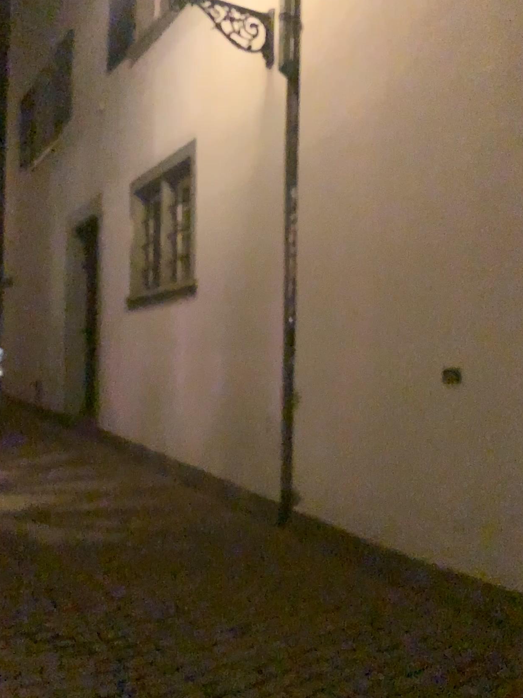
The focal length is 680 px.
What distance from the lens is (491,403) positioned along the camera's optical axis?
3.40 m

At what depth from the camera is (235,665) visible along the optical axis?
9.73 feet

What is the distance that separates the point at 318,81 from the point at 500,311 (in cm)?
226

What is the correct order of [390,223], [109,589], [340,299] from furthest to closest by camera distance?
[340,299]
[390,223]
[109,589]

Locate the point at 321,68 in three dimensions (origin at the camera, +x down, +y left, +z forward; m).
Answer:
(-1.91, -0.41, 4.68)

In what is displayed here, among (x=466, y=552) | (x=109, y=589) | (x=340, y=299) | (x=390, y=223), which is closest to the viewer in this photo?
(x=466, y=552)

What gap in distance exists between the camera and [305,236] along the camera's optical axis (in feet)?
15.8

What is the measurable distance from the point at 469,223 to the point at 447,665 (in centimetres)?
215

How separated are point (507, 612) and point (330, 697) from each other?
103 centimetres

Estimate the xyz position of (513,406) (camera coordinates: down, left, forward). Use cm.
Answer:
(28, -122, 330)

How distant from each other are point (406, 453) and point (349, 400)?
59 cm

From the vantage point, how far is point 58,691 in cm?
265

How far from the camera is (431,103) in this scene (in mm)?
3824

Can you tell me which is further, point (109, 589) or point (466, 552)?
point (109, 589)

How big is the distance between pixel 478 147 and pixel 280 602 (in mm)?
2608

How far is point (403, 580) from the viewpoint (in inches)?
152

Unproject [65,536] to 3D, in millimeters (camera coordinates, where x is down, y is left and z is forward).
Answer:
(1266, 1326, 4564)

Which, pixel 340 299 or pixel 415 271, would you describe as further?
pixel 340 299

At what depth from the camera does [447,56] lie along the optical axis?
374cm

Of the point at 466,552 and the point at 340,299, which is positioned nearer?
the point at 466,552

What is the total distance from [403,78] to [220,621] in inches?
125

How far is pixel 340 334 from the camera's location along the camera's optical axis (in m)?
4.41

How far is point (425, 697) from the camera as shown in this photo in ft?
9.06
